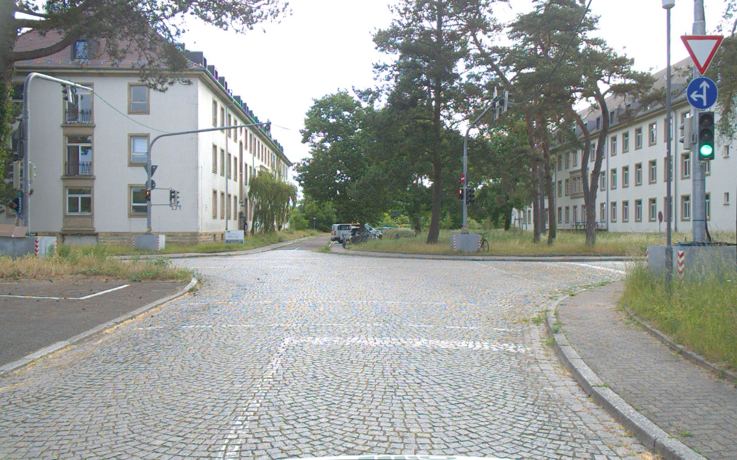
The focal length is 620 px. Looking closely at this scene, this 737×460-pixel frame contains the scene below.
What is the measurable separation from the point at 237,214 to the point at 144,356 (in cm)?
5316

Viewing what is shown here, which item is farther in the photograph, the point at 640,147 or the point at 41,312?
the point at 640,147

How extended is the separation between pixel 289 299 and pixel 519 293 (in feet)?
18.1

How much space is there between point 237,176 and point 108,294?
4676 cm

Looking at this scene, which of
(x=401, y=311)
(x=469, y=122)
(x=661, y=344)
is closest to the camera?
(x=661, y=344)

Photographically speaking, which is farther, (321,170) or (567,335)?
(321,170)

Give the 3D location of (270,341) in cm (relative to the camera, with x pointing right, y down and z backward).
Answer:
(-137, 144, -816)

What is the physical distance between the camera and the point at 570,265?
80.8ft

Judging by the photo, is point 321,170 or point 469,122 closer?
point 469,122

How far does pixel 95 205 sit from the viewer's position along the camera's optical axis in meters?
43.9

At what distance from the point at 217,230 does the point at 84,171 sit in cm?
1092

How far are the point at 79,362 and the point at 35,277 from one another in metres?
10.4

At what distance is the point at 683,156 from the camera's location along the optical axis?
5458 cm

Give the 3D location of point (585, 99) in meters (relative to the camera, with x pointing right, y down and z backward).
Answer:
(10.48, -6.05, -30.86)

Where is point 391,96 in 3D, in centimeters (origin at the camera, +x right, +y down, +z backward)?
(103, -756, -3796)

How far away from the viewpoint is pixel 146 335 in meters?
8.83

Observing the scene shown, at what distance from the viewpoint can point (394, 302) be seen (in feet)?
40.9

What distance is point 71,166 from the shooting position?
45502 millimetres

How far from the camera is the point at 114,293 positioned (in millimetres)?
13691

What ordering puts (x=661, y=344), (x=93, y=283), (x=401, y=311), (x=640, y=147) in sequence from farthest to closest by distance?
(x=640, y=147)
(x=93, y=283)
(x=401, y=311)
(x=661, y=344)

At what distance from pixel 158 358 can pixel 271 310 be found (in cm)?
388

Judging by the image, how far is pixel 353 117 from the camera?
178 ft

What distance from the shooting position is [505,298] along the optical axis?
1350 centimetres
